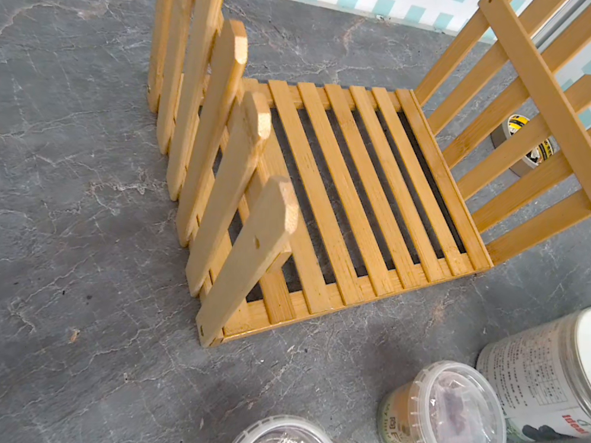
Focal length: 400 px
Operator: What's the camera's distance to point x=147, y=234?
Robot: 0.289 meters
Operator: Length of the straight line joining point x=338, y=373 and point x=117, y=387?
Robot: 0.151 meters
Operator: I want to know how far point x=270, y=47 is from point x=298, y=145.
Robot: 0.138 meters
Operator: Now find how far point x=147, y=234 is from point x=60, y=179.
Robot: 0.067 meters
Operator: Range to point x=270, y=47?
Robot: 0.436 meters
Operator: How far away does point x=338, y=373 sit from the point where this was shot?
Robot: 0.293 meters
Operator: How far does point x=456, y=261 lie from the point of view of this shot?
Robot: 0.366 meters
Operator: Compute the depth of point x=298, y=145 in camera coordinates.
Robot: 0.357 meters
